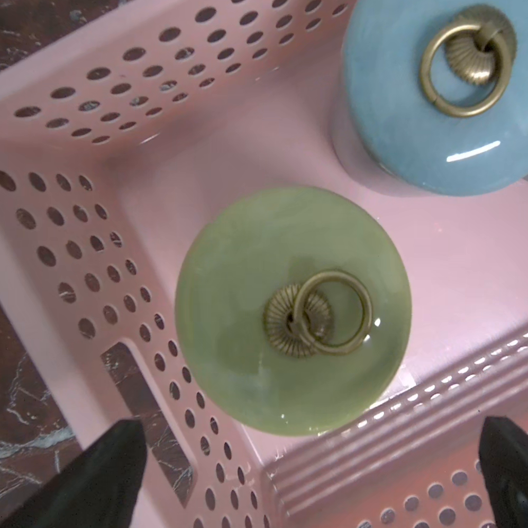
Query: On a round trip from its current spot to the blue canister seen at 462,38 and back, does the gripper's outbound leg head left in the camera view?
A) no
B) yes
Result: A
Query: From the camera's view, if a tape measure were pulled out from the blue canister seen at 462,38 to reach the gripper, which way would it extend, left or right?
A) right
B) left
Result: B
